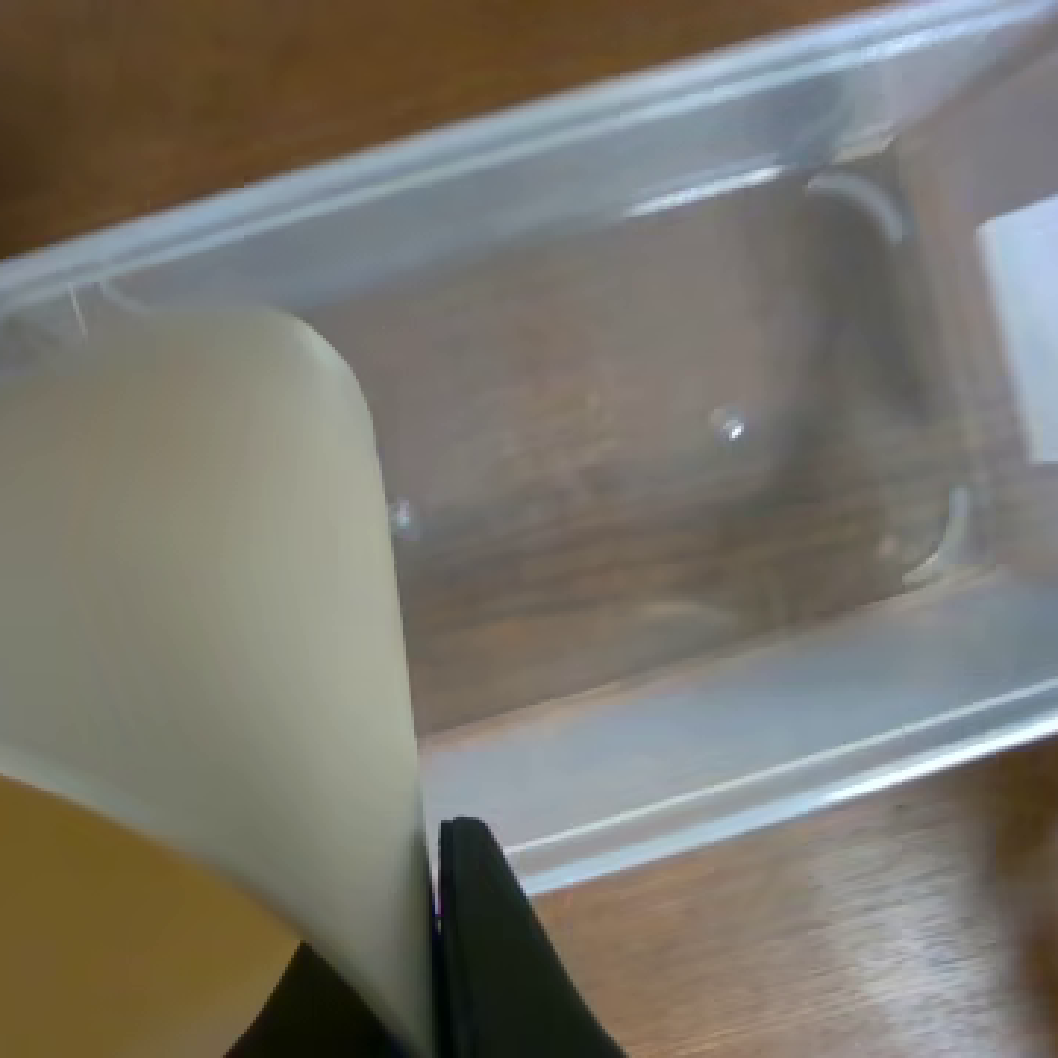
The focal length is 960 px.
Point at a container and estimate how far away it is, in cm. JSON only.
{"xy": [774, 336], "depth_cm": 33.5}
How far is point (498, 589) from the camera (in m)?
0.34
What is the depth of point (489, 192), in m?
0.27
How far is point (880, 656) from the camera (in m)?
0.31
